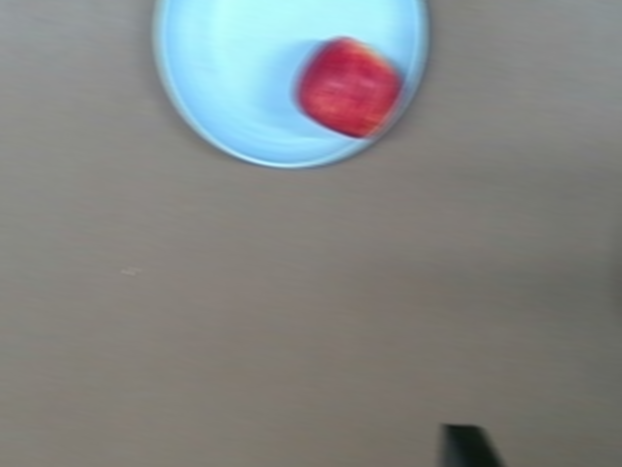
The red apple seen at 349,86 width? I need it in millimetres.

72

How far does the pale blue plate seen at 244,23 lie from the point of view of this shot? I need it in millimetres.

604

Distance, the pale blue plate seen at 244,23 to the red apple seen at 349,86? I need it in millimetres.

101

